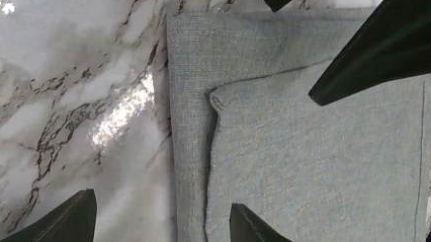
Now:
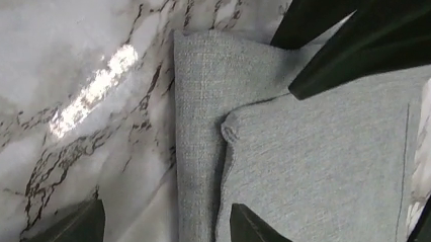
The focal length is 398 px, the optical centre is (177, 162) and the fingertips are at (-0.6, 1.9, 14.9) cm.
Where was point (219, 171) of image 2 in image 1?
[210, 138]
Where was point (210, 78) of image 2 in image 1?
[198, 53]
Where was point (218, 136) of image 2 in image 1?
[208, 106]
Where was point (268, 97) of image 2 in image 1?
[262, 74]
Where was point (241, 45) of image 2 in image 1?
[223, 22]
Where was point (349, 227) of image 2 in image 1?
[359, 209]
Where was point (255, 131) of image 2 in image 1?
[249, 105]
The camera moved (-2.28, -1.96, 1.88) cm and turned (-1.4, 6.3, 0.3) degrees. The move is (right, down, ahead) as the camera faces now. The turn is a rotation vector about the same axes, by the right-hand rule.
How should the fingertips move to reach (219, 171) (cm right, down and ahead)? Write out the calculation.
Same point in image 1: (210, 138)
Lens distortion: small
Corrected for the turn = (210, 138) rotated by (1.4, -6.3, -0.3) degrees = (166, 128)
Shift in x = 166 - 219 = -53 px
Pixels from centre = 166 - 177 = -11 px
Depth = (focal length × move right - pixels from centre × move ahead) / shift = (398 × (-2.28) - (-11) × 1.88) / (-53) = (-907.44 - (-20.68)) / (-53) = -886.76 / (-53) = 16.7 cm
Right of the camera = (x - centre x) × depth / focal length = (219 - 177) × 16.7 / 398 = 1.8 cm
Down from the camera = (y - centre y) × depth / focal length = (171 - 162) × 16.7 / 398 = 0.4 cm
From the fingertips = (right, down, depth) - fingertips = (1.8, 0.4, 16.7) - (-0.6, 1.9, 14.9) = (2.4, -1.5, 1.8) cm
Is that point where the fingertips would close? no
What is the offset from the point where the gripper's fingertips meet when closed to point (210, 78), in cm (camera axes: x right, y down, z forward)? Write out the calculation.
Same point in image 1: (198, 53)
Lens distortion: small
Corrected for the turn = (198, 53) rotated by (1.4, -6.3, -0.3) degrees = (154, 42)
Shift in x = 154 - 210 = -56 px
Pixels from centre = 154 - 177 = -23 px
Depth = (focal length × move right - pixels from centre × move ahead) / shift = (398 × (-2.28) - (-23) × 1.88) / (-56) = (-907.44 - (-43.24)) / (-56) = -864.2 / (-56) = 15.4 cm
Right of the camera = (x - centre x) × depth / focal length = (210 - 177) × 15.4 / 398 = 1.3 cm
Down from the camera = (y - centre y) × depth / focal length = (78 - 162) × 15.4 / 398 = -3.3 cm
From the fingertips = (right, down, depth) - fingertips = (1.3, -3.3, 15.4) - (-0.6, 1.9, 14.9) = (1.9, -5.2, 0.5) cm
Is that point where the fingertips would close? no
